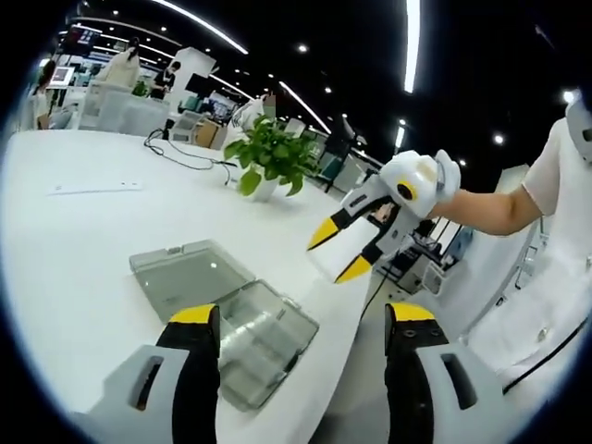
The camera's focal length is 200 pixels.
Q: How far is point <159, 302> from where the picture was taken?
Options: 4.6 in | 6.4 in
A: 6.4 in
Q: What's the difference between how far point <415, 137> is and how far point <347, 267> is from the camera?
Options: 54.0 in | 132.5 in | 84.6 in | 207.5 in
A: 132.5 in
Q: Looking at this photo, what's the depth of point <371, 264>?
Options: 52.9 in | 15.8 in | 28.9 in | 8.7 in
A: 8.7 in
